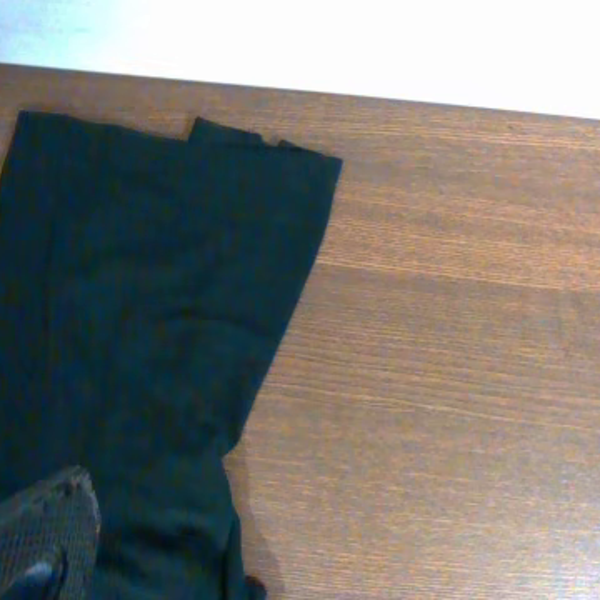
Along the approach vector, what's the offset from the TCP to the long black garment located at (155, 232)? It's 32.8 cm.
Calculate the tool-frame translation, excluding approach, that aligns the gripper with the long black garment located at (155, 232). It's 16.1 cm to the left and 6.5 cm down in the gripper's frame.
